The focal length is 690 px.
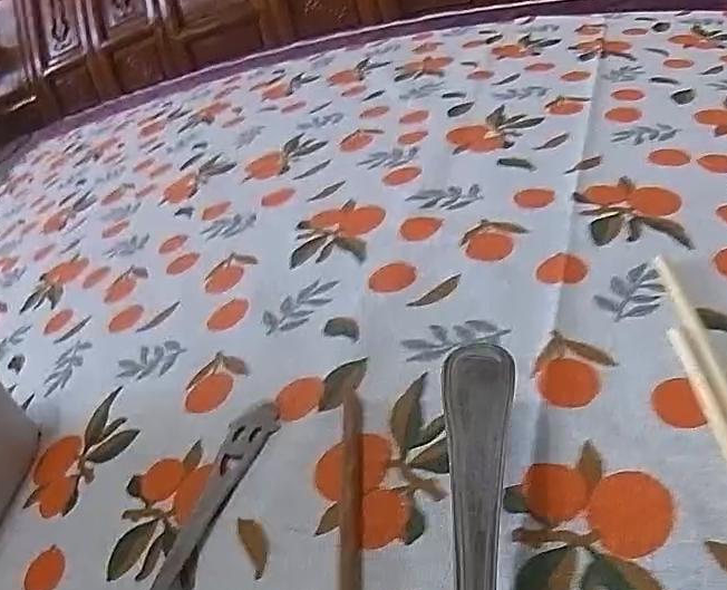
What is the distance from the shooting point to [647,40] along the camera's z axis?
1.565 ft

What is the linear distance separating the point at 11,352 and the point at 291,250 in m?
0.18

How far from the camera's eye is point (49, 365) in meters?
0.34

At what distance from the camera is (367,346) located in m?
0.26

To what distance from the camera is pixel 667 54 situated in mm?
444

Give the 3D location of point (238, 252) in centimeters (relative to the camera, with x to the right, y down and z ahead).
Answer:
(-6.5, -2.4, 35.4)

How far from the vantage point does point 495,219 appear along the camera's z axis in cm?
30.4

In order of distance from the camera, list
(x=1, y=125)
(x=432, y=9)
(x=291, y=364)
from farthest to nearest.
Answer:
(x=1, y=125), (x=432, y=9), (x=291, y=364)

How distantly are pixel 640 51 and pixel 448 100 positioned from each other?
0.15 m

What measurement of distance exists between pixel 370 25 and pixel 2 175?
0.76 meters

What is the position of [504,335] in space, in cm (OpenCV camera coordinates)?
(4.9, 1.4, 23.8)

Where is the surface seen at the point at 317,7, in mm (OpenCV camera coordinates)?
(-108, -583, 1298)

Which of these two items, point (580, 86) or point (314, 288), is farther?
point (580, 86)

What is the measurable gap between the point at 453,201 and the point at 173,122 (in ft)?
1.34

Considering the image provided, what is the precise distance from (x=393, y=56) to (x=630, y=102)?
26.5cm

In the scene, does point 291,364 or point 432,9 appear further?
point 432,9

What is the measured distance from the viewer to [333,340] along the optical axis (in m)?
0.26

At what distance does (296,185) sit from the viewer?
1.321 feet

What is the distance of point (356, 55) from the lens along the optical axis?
0.63m

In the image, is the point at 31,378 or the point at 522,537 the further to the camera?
the point at 31,378

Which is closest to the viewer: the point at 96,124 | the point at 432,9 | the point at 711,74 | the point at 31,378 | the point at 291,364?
the point at 291,364

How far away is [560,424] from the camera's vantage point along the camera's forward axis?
0.20 metres

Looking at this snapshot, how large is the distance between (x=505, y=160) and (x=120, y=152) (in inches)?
16.42
